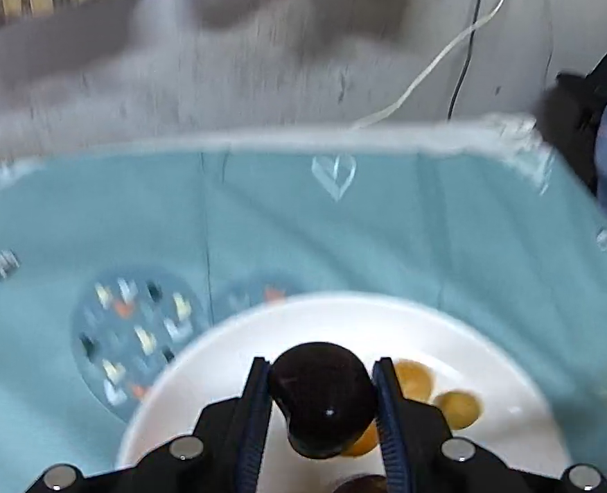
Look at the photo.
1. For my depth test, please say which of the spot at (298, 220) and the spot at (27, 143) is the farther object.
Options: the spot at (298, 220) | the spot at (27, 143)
the spot at (27, 143)
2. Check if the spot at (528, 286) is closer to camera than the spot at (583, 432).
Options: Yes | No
No
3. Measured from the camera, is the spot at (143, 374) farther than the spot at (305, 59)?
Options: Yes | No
No
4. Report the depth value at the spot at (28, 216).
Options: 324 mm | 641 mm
324 mm
